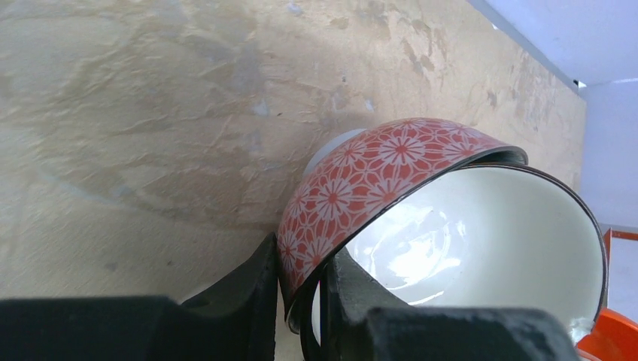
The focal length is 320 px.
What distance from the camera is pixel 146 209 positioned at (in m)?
0.121

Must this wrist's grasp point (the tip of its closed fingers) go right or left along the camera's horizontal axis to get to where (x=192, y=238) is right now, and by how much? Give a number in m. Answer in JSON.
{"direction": "left", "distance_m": 0.046}

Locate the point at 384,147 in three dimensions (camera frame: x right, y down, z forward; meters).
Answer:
(0.019, -0.012, 0.103)

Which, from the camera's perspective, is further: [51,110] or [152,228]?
[152,228]

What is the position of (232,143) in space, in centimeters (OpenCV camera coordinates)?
(-4.0, -1.8, 14.2)

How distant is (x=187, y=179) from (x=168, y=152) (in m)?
0.013

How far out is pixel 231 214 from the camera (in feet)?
0.471

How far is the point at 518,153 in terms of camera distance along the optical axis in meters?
0.110

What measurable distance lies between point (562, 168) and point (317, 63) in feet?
1.639

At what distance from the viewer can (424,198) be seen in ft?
0.515

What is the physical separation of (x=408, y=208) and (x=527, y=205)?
50 millimetres

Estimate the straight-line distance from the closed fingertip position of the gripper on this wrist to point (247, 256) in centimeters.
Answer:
2.9

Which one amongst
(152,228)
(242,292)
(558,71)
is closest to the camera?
(242,292)

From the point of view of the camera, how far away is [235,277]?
9.3 cm

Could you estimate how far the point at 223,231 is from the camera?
0.465ft

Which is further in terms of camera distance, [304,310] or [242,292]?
[304,310]

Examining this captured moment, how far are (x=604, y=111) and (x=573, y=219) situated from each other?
0.624 m

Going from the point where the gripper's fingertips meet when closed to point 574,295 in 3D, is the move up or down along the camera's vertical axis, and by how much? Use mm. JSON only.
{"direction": "down", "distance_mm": 21}

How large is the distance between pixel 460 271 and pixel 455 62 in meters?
0.181

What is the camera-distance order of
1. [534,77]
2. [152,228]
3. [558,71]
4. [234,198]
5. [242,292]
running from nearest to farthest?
[242,292]
[152,228]
[234,198]
[534,77]
[558,71]

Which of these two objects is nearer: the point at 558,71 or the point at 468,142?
the point at 468,142

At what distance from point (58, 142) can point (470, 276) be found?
0.176 meters

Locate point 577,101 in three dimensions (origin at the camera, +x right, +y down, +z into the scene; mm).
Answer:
(427, -138, 538)

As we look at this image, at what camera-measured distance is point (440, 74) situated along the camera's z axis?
0.249 meters

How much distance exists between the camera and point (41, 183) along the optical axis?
100 mm

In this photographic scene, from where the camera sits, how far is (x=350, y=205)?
0.092m

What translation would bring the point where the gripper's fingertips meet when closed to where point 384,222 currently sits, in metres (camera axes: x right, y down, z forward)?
(0.038, -0.006, 0.011)
